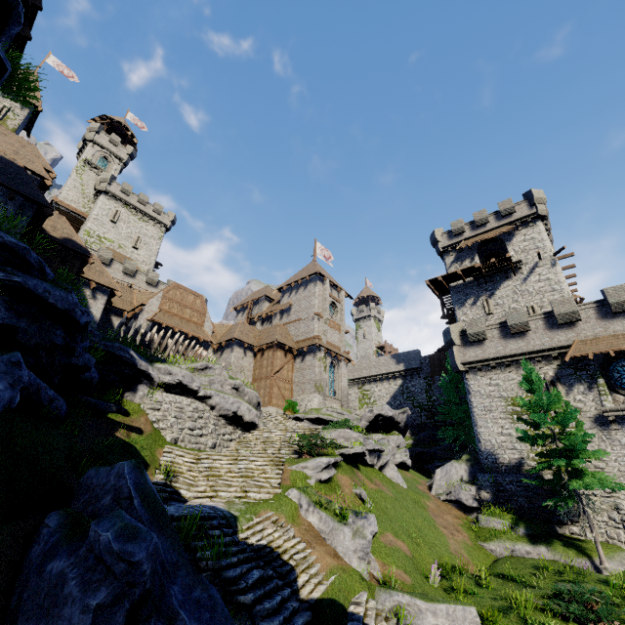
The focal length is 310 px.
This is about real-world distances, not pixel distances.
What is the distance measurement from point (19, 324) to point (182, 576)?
733 centimetres

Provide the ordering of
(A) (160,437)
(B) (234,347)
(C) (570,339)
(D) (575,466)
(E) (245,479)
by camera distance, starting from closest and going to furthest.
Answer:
(E) (245,479) < (A) (160,437) < (D) (575,466) < (C) (570,339) < (B) (234,347)

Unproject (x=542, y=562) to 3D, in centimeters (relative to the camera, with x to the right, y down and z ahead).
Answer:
(1137, 1234, 1545)

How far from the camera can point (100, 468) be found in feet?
27.0

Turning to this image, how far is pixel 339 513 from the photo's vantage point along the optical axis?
12.4 m

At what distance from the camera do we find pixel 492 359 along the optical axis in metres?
24.7

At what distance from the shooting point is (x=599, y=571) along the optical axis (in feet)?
50.6

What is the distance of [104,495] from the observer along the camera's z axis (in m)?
7.37

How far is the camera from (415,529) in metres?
16.2

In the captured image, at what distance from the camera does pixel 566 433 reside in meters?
17.9

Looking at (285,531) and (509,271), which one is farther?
(509,271)

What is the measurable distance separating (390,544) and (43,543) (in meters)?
12.2

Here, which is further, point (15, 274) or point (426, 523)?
point (426, 523)

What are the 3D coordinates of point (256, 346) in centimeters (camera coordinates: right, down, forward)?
(-603, 362, 3353)

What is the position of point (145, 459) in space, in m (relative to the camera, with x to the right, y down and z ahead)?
(-6.92, 6.07, 12.91)

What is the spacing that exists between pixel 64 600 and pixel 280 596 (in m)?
4.80

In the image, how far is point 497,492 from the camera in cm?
2109

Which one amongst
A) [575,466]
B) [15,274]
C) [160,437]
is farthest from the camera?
[575,466]

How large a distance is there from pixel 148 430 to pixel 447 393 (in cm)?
2875

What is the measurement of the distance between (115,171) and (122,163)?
2389 millimetres

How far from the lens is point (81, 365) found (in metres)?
10.7

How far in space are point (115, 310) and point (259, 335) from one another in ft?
47.7

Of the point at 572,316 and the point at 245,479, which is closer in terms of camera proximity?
the point at 245,479
